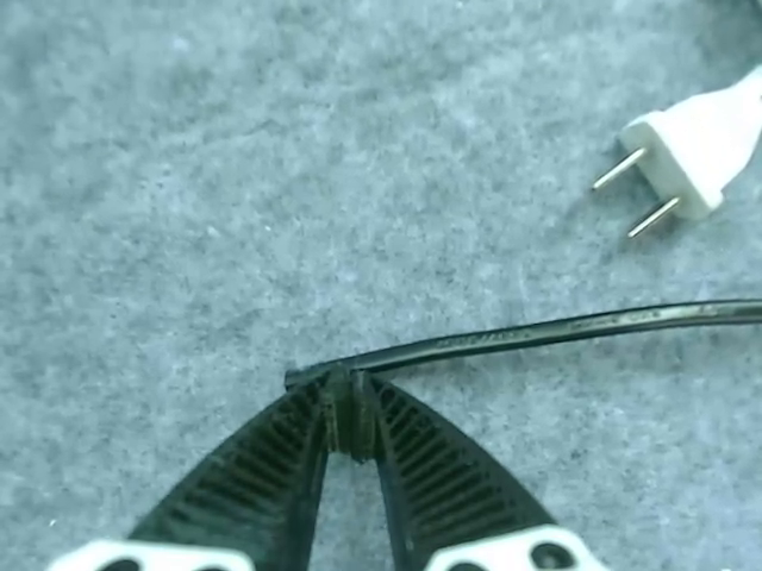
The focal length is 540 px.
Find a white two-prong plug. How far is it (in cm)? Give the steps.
Pixel: (692, 148)
Edges: (669, 108), (713, 211)
Size in pixels = sqrt((713 - 669)^2 + (211 - 108)^2) = 112 px
True size ≈ 2.3 cm
Distance from the camera = focal length * true size / size in pixels = 540 * 2.3 / 112 = 11.1 cm
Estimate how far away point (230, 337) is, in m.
0.123
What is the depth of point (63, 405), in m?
0.127
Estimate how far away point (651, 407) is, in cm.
12.1
